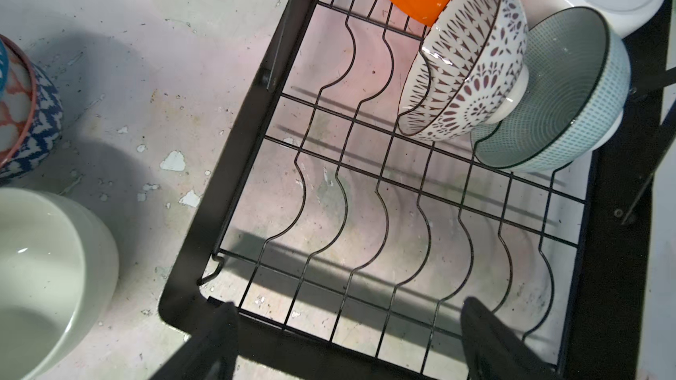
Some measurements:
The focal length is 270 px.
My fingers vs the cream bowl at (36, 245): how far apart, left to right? 260 millimeters to the left
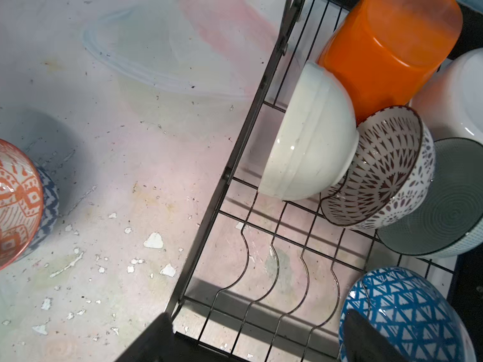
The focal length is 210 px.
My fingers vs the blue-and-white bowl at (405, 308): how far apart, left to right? 141 millimeters to the right
